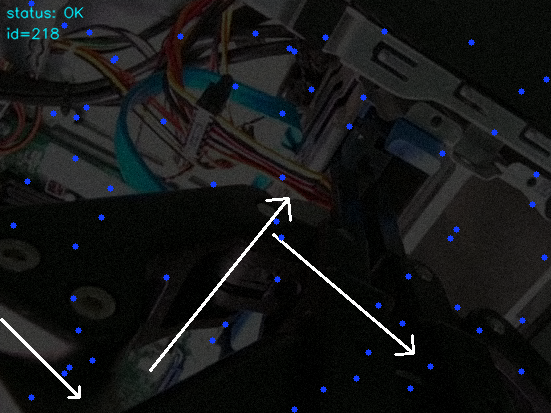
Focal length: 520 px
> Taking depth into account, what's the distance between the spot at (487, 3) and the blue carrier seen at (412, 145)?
That's roughly 1.6 in.
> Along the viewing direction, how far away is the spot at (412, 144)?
Looks like 5.7 in.
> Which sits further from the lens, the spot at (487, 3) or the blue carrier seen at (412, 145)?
The farther one is the blue carrier seen at (412, 145).
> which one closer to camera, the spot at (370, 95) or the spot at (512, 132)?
Pretty sure it's the spot at (512, 132).
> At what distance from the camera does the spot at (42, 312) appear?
Looks like 2.7 in.
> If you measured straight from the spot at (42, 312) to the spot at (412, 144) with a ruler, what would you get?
I get 4.2 in.
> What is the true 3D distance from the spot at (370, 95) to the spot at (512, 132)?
It's about 1.8 in.
